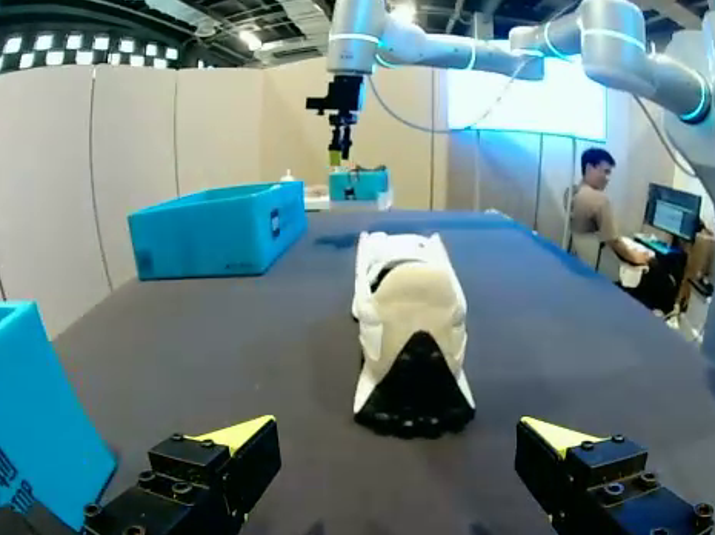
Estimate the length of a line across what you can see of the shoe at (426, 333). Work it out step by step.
Actual span ~ 7.5 cm
Edges: (359, 334), (467, 333)
Span in the image = sqrt((467 - 359)**2 + (334 - 333)**2) = 108 px
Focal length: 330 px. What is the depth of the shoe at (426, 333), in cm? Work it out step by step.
Distance = focal length * actual span / span in the image = 330 * 7.5 / 108 = 22.9 cm
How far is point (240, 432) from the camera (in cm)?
9.2
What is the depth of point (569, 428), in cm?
22.3
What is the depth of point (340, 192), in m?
1.794
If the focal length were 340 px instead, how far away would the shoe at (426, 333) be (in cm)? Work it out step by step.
Distance = focal length * actual span / span in the image = 340 * 7.5 / 108 = 23.6 cm
